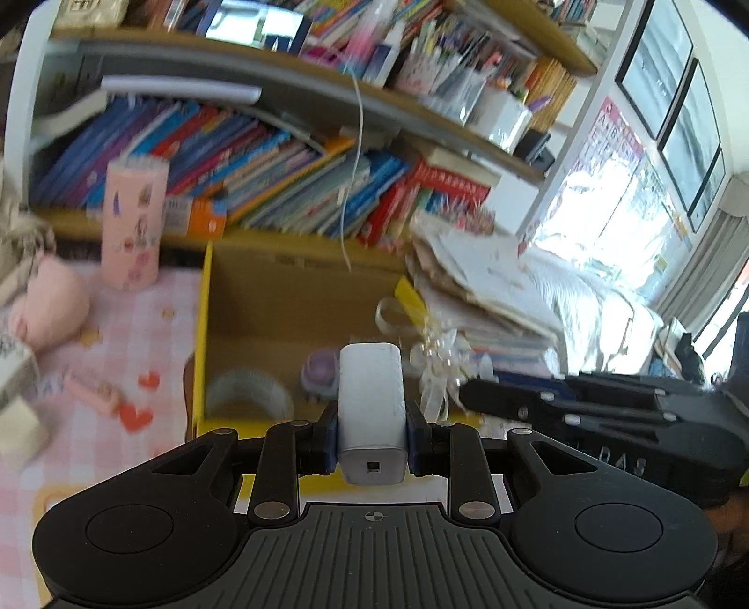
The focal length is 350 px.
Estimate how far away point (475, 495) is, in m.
0.07
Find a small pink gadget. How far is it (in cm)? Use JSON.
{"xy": [94, 389], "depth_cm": 24.0}
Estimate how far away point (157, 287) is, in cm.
40.1
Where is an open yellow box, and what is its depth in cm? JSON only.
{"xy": [202, 337], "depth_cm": 22.1}
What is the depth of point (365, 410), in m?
0.12
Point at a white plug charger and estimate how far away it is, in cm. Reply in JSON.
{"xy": [371, 412], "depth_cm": 12.3}
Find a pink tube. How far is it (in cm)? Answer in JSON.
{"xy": [134, 225], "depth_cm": 32.1}
